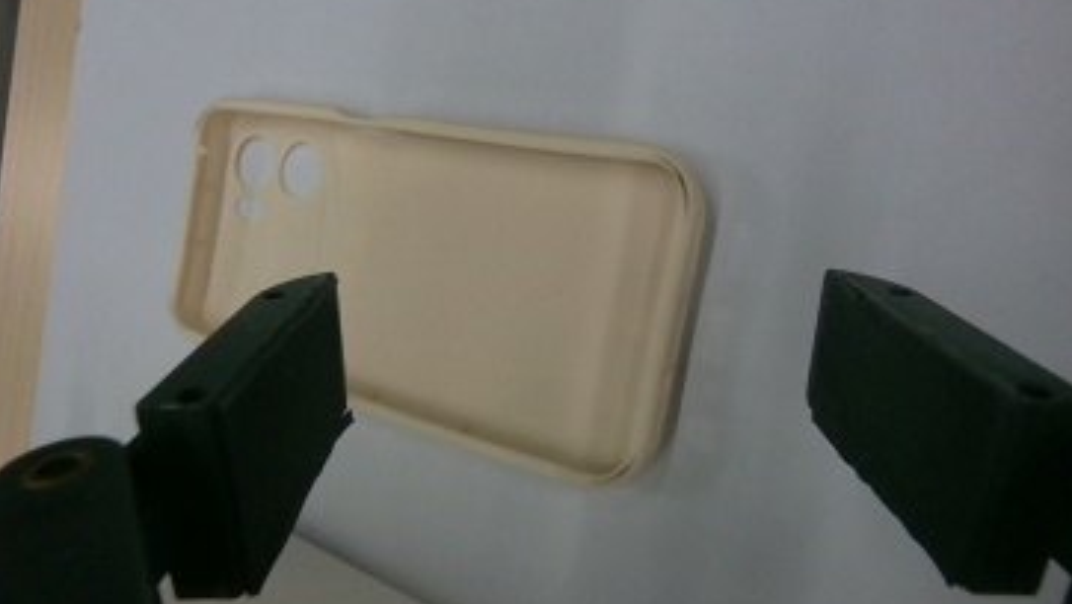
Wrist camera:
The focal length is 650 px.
8 inches wide hole, the case pass or not
(yes/no)
Answer: Yes.
What's the camera depth reading for the case? A rough figure will do.
Answer: Roughly 7 inches.
